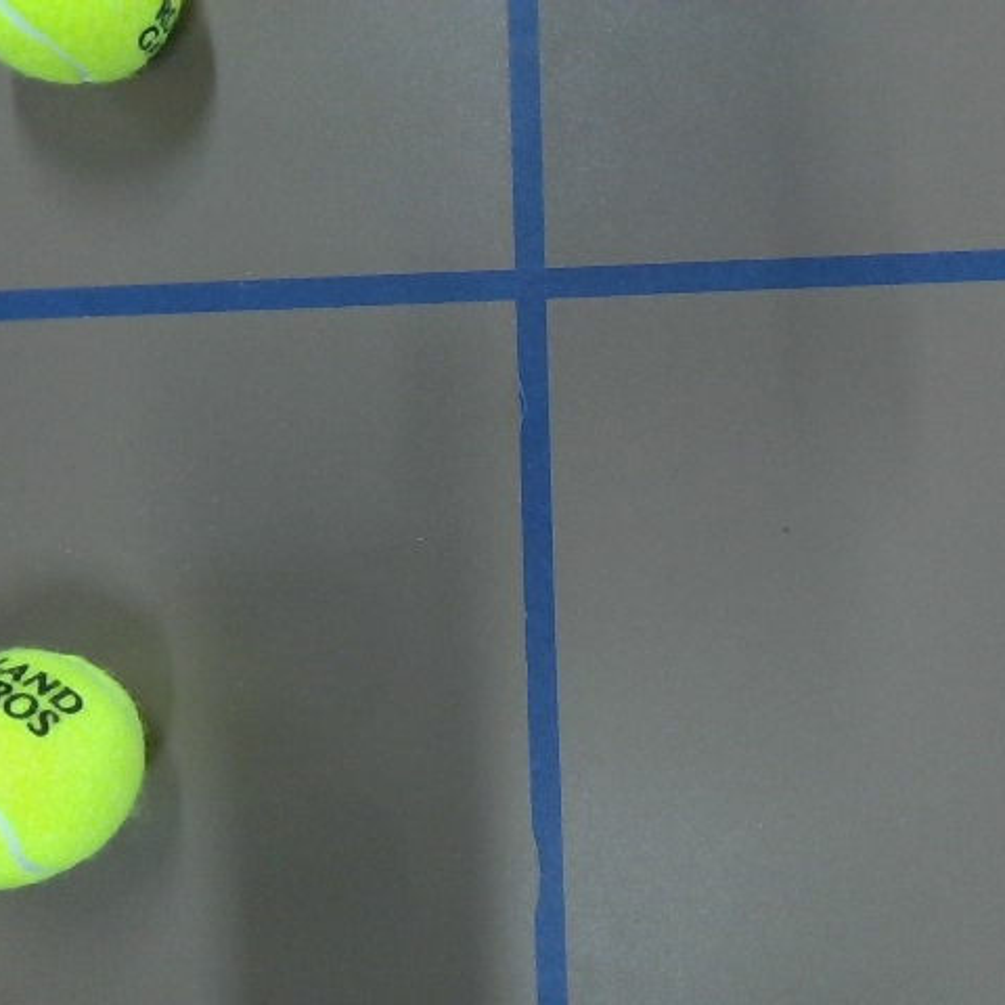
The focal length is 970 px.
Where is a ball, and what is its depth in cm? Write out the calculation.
Location: (34, 738)
Edges: (34, 650), (34, 882)
Size in the image = 882 - 650 = 232 px
True size ≈ 6.6 cm
Distance = focal length × true size / size in the image = 970 × 6.6 / 232 = 27.6 cm
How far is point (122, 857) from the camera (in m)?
0.324
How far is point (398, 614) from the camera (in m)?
0.322
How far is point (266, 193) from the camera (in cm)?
32.2
